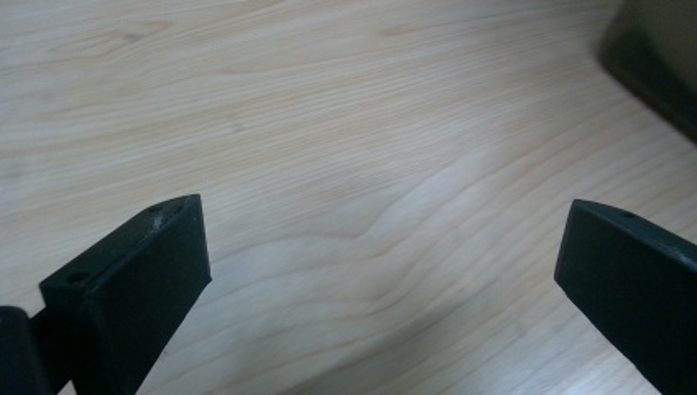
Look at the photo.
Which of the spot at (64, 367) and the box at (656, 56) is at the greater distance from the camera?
The box at (656, 56) is further away.

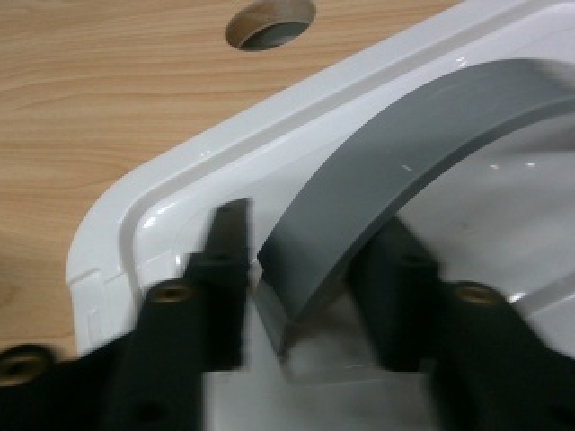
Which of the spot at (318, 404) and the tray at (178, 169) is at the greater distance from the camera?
The tray at (178, 169) is further away.

